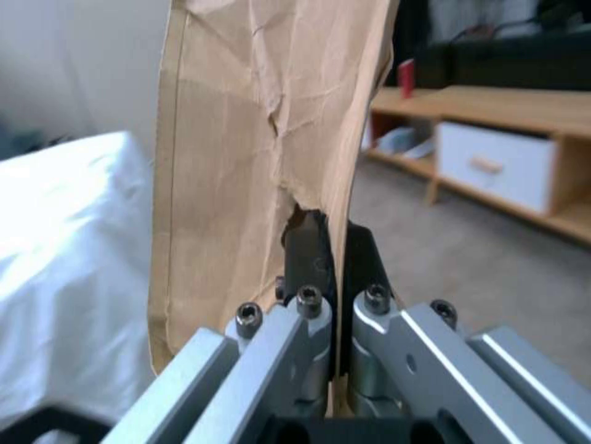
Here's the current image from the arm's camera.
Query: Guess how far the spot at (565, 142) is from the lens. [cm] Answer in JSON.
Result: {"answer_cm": 88.6}
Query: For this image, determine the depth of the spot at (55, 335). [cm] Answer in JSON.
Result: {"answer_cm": 49.3}
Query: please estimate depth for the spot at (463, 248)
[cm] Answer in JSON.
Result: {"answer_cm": 117.6}
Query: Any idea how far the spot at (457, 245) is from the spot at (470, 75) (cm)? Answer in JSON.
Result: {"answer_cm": 66.8}
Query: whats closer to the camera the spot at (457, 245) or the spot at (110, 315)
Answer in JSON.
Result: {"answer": "spot at (110, 315)"}
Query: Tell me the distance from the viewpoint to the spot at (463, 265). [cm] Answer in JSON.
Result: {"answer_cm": 110.7}
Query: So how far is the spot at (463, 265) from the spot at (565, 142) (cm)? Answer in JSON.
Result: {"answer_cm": 41.0}
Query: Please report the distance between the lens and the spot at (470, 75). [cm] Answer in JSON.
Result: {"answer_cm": 143.2}
